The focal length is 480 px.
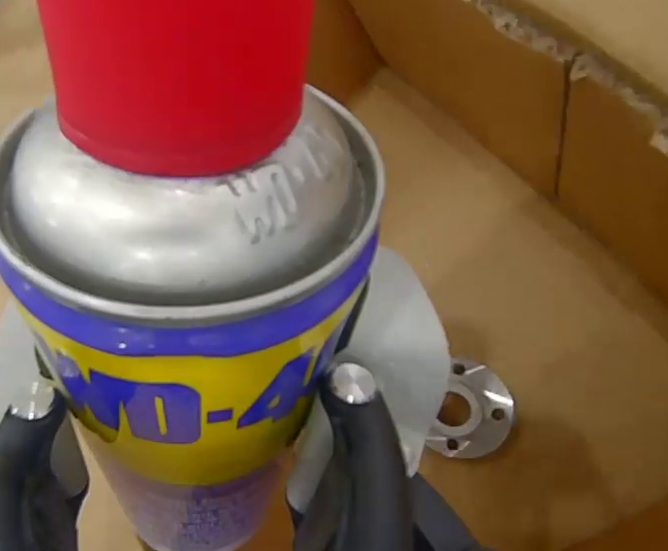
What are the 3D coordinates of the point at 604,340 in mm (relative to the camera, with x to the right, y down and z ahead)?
(137, 34, 279)

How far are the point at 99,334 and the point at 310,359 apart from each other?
0.036m

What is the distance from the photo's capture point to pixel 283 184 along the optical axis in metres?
0.070

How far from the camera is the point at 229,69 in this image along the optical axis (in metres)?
0.056

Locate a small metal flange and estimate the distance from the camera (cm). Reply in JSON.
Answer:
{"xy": [466, 410], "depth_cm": 29.2}

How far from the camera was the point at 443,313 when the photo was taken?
309mm

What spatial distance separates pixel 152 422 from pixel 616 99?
0.154 m

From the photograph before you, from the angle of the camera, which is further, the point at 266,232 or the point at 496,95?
the point at 496,95

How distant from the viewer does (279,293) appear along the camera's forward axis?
0.217 feet

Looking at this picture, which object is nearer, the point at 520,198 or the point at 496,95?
the point at 496,95

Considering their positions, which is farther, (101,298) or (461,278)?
(461,278)

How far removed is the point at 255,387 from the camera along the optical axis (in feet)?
0.258

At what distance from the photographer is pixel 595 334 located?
281 mm

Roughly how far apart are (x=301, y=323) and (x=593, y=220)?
233mm

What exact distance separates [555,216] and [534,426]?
0.116 metres

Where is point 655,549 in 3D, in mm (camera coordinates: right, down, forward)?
(129, 110, 213)

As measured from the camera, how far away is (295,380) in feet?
0.278

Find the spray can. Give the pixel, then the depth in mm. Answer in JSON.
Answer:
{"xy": [178, 270], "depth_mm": 63}

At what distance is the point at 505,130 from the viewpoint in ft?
0.858
